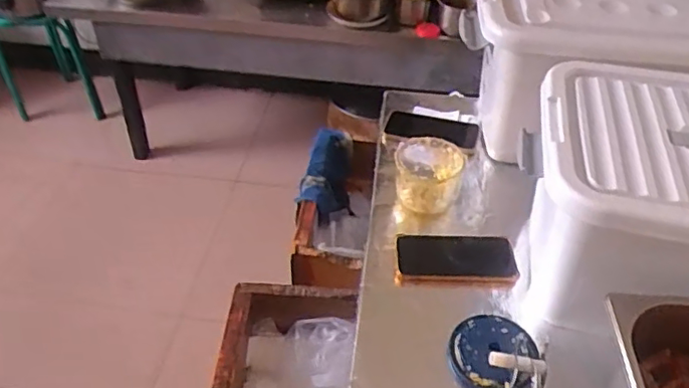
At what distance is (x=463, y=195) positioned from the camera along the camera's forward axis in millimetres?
951

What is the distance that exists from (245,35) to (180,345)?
1006 millimetres

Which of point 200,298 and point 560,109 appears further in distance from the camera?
point 200,298

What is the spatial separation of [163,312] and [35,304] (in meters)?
0.439

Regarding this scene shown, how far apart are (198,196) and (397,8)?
40.20 inches

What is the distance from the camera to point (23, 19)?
2405 millimetres

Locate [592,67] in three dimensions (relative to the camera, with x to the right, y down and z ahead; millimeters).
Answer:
(328, -167, 779)

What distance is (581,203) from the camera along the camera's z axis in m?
0.595

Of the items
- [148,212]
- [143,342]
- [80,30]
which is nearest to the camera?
[143,342]

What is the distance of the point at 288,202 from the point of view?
2.260m

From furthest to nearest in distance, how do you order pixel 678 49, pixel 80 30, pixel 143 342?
pixel 80 30
pixel 143 342
pixel 678 49

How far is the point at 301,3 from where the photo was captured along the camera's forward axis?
1948 millimetres

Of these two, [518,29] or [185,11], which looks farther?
[185,11]

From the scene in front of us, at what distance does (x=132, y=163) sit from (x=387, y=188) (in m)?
1.787

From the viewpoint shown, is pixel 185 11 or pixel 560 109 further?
pixel 185 11

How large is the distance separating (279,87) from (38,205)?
1135 mm

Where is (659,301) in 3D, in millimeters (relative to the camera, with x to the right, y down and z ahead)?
(317, 108, 593)

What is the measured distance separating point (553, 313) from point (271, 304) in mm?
406

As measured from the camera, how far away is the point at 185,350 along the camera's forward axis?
1.839 meters

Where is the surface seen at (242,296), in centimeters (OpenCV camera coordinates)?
(-14.8, 14.8, 85.3)

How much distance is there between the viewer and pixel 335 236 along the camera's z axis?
1.027m

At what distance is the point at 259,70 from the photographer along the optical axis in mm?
2029

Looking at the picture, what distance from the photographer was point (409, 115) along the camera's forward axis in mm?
1101
